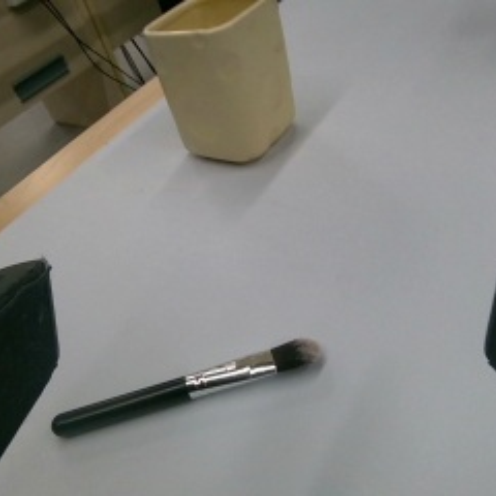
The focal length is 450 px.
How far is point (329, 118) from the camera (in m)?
0.39
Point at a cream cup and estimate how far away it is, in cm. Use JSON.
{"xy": [226, 79], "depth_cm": 31.0}
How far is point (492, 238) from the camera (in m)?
0.25
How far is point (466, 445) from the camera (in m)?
0.18
